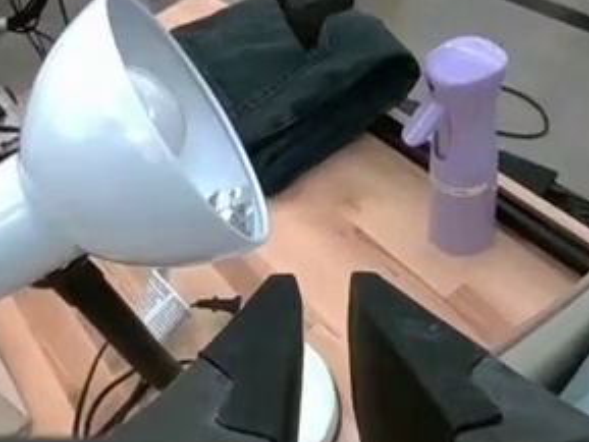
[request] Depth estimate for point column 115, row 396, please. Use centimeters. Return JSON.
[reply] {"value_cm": 56.9}
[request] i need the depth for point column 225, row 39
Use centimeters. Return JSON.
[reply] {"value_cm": 78.3}
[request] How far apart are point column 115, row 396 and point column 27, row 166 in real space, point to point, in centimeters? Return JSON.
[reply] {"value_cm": 35.6}
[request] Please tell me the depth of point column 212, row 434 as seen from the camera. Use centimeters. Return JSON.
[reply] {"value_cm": 5.9}
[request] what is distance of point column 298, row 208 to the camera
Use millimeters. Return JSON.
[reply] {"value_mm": 677}
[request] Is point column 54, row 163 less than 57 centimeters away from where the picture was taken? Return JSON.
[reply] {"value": true}
